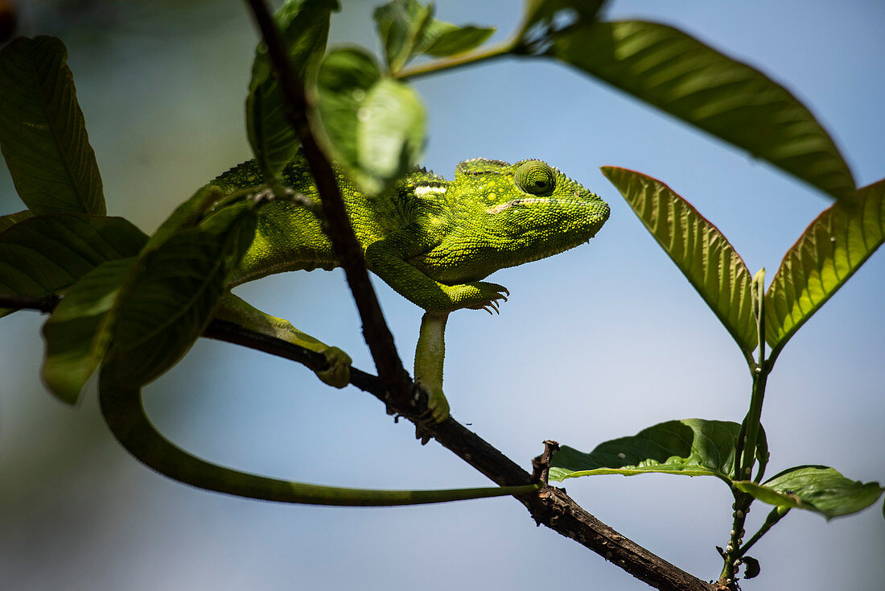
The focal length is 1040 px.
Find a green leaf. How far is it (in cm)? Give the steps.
Position in the image: (710, 95)
Opposite edges: (564, 31), (853, 179)
Size in pixels = sqrt((853 - 564)^2 + (179 - 31)^2) = 325 px
True size: about 7.3 cm
Distance = focal length * true size / size in pixels = 1040 * 7.3 / 325 = 23.4 cm
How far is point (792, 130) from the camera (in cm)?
23.3
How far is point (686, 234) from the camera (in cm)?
34.9
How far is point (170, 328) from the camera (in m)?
0.29
